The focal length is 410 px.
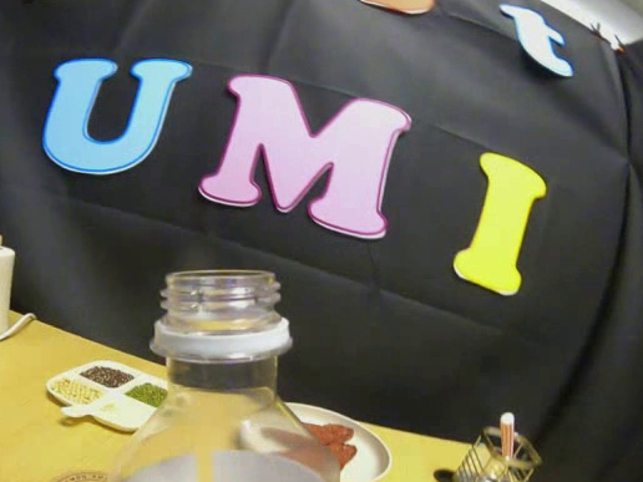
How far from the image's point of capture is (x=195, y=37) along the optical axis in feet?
2.389

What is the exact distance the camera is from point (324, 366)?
70.7 cm

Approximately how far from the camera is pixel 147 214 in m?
0.703

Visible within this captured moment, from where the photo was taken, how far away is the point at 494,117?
2.502 ft

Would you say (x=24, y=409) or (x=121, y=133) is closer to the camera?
(x=24, y=409)

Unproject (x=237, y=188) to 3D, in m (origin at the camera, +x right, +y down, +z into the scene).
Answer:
(-0.145, -0.110, 0.715)

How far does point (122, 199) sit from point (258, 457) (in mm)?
732

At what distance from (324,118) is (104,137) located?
0.424 metres

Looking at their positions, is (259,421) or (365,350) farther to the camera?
(365,350)

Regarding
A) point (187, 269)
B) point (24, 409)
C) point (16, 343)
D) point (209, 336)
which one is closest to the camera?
point (209, 336)

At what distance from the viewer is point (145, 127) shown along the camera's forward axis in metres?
0.710

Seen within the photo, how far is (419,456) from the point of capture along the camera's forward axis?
1.573 ft

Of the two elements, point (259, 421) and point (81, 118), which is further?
point (81, 118)

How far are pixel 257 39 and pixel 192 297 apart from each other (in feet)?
2.687

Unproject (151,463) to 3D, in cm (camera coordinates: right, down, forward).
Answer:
(-3.8, 6.0, 7.6)

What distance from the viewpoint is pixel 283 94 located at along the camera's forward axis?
28.72 inches

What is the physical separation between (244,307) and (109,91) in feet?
2.726

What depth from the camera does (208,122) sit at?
2.356 feet

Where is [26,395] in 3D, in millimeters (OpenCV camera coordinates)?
(-332, 193, 344)

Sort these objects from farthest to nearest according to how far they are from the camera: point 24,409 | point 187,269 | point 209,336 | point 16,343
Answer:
point 187,269
point 16,343
point 24,409
point 209,336

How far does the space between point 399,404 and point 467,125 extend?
63.2cm

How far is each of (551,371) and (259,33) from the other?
38.83 inches

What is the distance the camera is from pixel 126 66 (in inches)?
28.15
